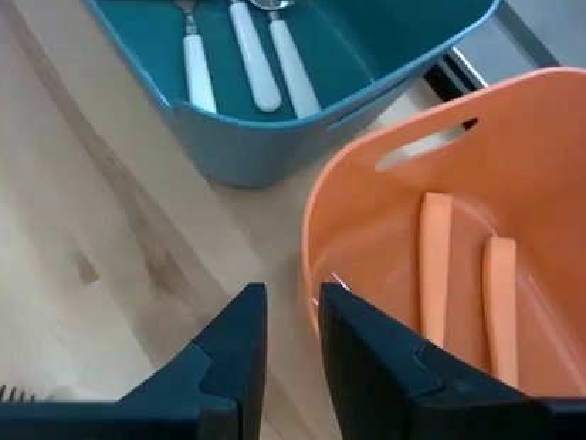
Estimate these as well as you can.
[INFO] larger camera distance the spot at x=562, y=31 or the spot at x=336, y=77: the spot at x=562, y=31
[INFO] the spot at x=301, y=352 range from camera: 27.9 centimeters
[INFO] the spot at x=40, y=53 camera depth: 30.9 centimeters
[INFO] the spot at x=138, y=270 depth: 27.7 centimeters
[INFO] measured depth of the spot at x=43, y=63: 30.7 centimeters
[INFO] estimated depth of the spot at x=441, y=119: 21.5 centimeters
